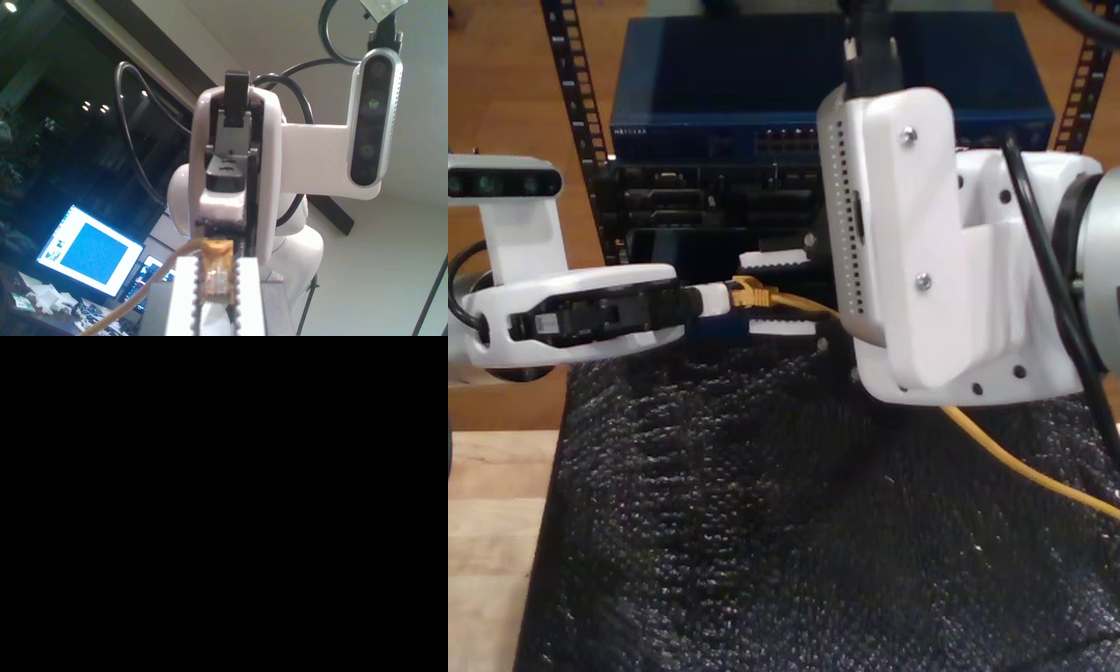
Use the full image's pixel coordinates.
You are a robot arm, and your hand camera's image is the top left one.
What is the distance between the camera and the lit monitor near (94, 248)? 199.3 cm
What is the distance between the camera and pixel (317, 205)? 305.6 cm
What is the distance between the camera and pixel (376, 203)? 309.9 cm
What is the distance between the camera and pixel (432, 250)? 264.9 cm
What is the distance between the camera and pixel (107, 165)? 286.8 cm
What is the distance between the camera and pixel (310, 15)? 195.3 cm
